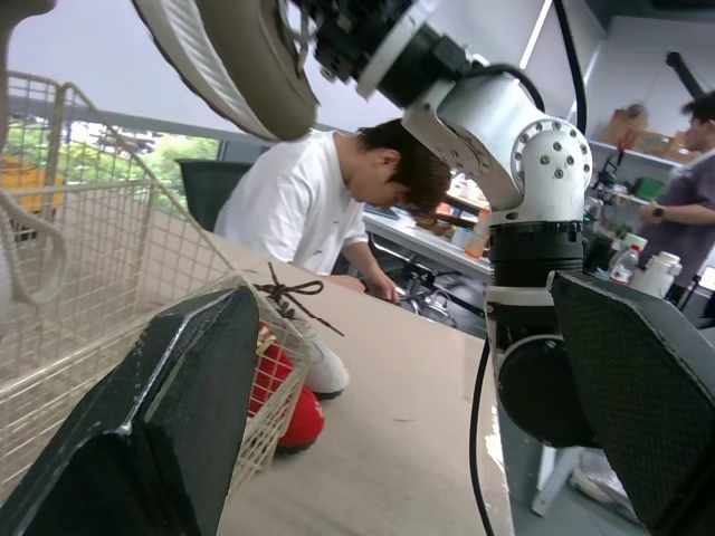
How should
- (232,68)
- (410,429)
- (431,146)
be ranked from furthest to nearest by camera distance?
(410,429)
(431,146)
(232,68)

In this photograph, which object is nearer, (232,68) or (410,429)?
(232,68)

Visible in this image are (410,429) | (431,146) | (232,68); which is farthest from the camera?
(410,429)

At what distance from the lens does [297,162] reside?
3.027 ft

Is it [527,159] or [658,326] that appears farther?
[527,159]

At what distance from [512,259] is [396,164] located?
0.73 metres

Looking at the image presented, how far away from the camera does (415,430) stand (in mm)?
424

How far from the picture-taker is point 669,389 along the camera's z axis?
0.06 meters

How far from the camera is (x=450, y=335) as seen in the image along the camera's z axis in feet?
2.24

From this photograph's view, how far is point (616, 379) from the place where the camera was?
77mm

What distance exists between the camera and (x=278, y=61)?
0.22 metres

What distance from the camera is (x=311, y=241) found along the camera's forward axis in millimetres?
998

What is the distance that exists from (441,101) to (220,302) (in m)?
0.23

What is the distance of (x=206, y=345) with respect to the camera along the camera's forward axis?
0.230ft

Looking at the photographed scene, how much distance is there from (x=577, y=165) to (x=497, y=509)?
276 millimetres

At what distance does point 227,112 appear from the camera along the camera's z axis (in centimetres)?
22.3

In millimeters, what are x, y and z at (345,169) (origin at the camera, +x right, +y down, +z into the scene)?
(-34, -221, 997)

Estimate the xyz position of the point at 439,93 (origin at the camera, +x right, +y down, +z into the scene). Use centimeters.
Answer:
(4.8, -10.6, 26.7)

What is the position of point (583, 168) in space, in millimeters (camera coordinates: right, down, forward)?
(139, -62, 273)

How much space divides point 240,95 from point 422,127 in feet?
0.38

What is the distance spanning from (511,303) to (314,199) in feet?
2.35

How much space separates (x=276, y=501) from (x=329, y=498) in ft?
0.13

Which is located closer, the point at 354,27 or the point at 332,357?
the point at 354,27
